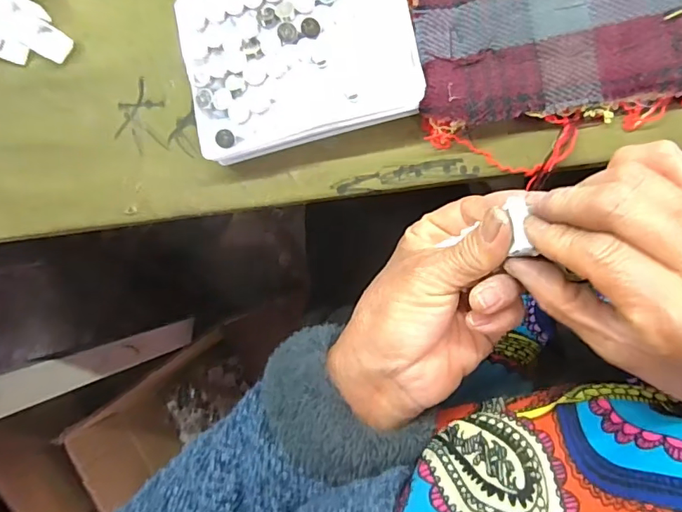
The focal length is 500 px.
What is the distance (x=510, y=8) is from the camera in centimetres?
24.0

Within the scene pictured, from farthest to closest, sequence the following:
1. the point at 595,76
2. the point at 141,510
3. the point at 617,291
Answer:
the point at 141,510
the point at 595,76
the point at 617,291

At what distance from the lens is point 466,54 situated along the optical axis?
249mm

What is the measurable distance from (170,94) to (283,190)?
94 millimetres

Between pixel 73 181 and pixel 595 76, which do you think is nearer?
pixel 595 76

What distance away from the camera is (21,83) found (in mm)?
345

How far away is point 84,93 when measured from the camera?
335 millimetres

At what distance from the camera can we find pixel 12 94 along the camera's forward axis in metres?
0.35

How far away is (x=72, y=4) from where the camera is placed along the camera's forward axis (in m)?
0.33

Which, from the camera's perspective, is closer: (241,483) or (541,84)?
(541,84)

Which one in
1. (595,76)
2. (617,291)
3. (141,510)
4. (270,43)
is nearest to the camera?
(617,291)

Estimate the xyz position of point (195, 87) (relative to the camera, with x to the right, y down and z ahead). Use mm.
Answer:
(-79, -95, 286)

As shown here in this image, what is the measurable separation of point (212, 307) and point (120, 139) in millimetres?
846

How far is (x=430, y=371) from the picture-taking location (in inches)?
9.75

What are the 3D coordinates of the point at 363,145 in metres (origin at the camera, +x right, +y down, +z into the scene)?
(0.014, -0.065, 0.284)

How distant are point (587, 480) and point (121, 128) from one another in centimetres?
32.2

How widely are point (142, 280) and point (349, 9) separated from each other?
0.94 metres

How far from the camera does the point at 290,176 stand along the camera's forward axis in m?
0.30

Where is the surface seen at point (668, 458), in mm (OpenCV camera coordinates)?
(137, 85, 200)

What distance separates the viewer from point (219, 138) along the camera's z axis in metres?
0.28

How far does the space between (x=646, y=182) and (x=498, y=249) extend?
68 mm

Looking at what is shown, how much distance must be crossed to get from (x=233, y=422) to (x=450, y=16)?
24.2 cm

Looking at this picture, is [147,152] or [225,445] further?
[147,152]
